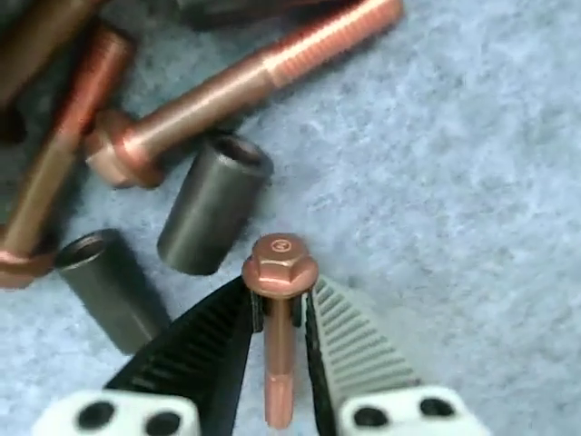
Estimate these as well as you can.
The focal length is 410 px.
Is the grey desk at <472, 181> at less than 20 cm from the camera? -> Yes.
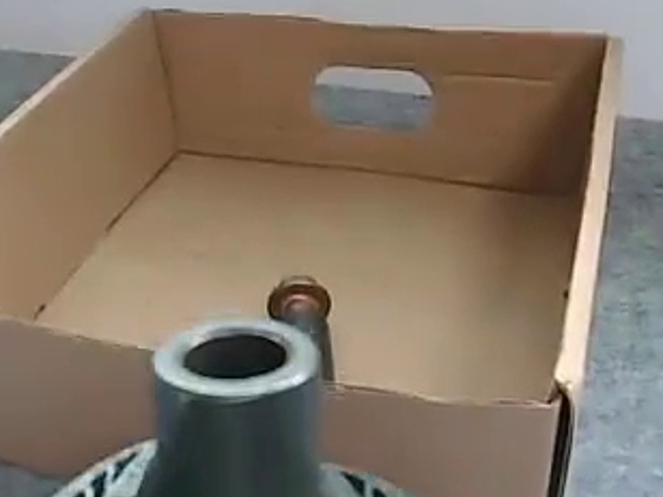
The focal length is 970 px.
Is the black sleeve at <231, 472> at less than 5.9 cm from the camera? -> No.
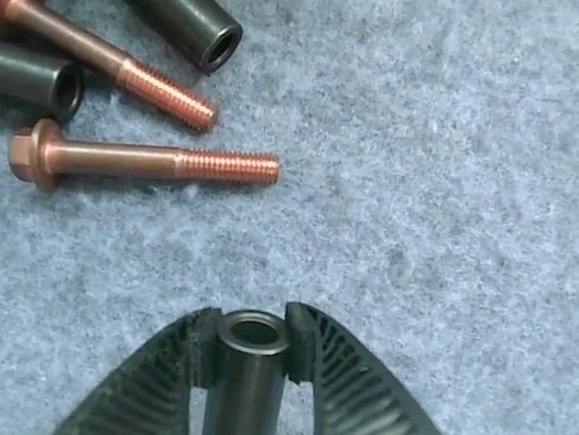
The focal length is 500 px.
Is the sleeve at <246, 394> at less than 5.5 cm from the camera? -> No.
